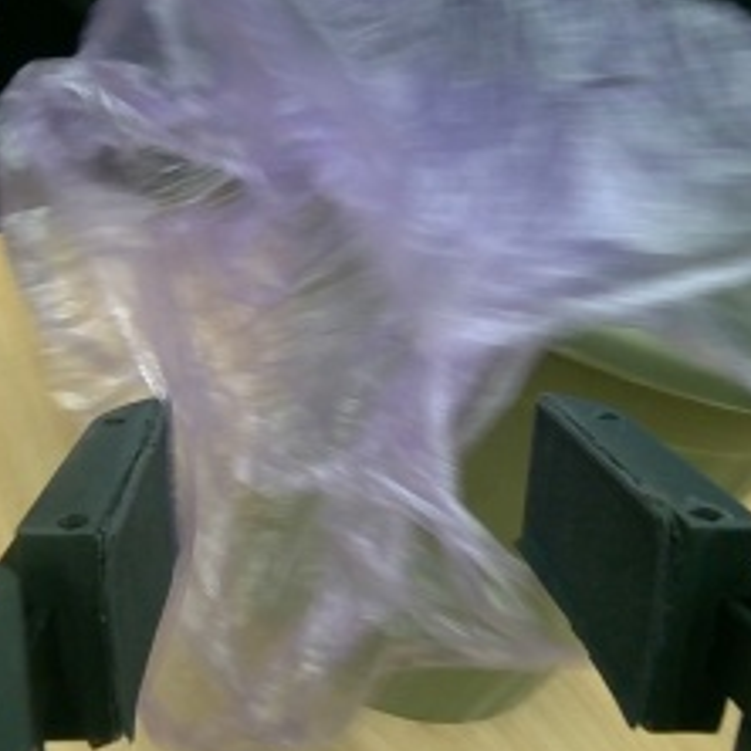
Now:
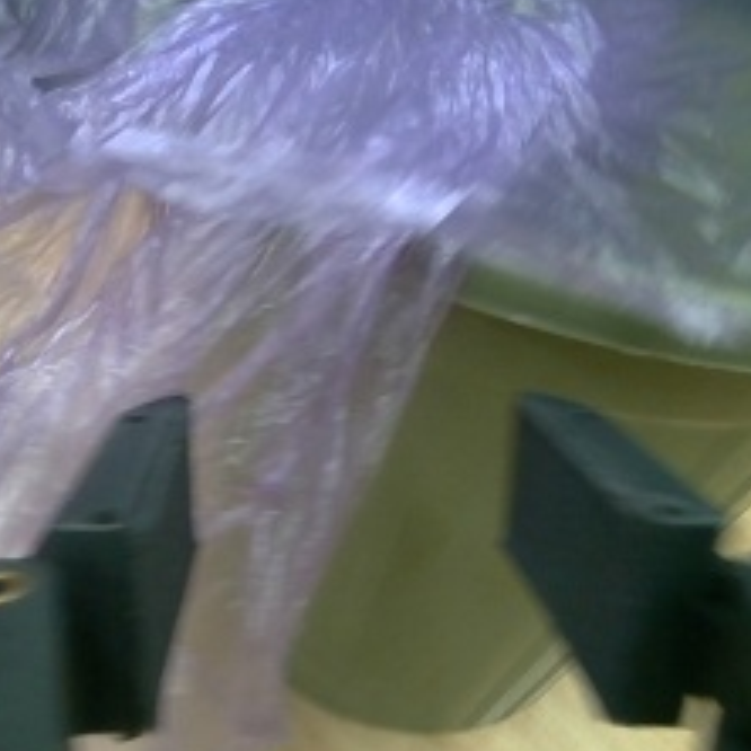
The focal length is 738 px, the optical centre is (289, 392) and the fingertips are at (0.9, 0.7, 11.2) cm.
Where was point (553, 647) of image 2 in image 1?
[530, 658]
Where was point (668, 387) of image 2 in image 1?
[656, 415]
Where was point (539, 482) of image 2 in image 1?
[561, 483]
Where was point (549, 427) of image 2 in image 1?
[576, 428]
